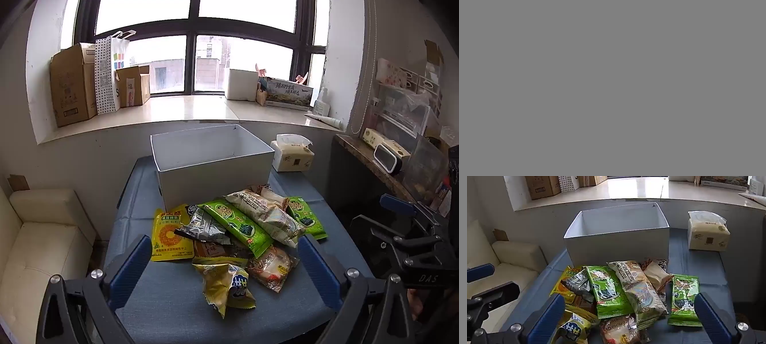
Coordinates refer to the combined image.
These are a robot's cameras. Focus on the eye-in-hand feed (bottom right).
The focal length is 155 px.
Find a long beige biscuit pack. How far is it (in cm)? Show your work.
Location: (638, 289)
Edges: (626, 296), (651, 285)
Size in the image = sqrt((651 - 626)^2 + (296 - 285)^2) = 27 px
True size: about 5.7 cm
Depth = focal length * true size / size in the image = 155 * 5.7 / 27 = 32.7 cm
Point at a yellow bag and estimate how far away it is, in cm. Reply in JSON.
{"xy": [571, 331], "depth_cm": 24.4}
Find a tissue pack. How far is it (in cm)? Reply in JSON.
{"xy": [708, 233], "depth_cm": 44.4}
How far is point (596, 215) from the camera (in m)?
0.58
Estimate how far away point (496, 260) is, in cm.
101.1
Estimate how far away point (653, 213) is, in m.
0.57
